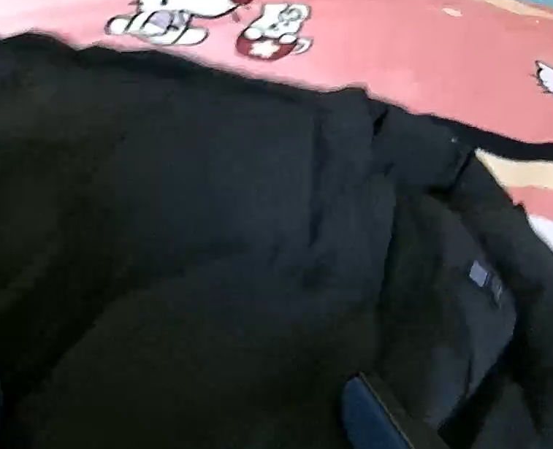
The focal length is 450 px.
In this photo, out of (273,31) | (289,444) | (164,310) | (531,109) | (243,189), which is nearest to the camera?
(289,444)

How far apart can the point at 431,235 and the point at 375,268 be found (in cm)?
2.8

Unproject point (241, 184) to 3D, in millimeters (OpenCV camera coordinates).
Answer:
(-11, -13, 144)

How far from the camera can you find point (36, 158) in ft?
0.47

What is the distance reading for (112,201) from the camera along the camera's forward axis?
0.449 ft

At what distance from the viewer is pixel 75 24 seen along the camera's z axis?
1.562 ft

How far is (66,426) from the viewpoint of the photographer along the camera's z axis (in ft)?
0.31

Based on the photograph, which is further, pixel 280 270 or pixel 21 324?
pixel 280 270

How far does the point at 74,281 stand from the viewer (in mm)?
121

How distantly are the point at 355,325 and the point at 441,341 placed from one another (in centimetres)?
2.9

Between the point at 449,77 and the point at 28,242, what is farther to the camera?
the point at 449,77

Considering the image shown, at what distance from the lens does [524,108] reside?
1.427 feet

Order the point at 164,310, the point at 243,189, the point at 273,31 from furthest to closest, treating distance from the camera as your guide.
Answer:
the point at 273,31 → the point at 243,189 → the point at 164,310

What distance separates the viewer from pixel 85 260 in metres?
0.12

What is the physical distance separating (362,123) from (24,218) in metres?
0.14

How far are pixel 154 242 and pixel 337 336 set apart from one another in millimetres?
61

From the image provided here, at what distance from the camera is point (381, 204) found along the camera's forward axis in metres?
0.16

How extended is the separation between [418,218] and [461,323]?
44 millimetres

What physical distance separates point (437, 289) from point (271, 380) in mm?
65

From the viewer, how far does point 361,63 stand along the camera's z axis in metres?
0.46

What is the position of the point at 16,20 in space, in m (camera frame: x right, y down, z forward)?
(-0.341, -0.294, 0.500)

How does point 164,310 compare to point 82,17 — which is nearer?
point 164,310

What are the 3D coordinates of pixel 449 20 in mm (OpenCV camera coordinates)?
(275, -302, 595)
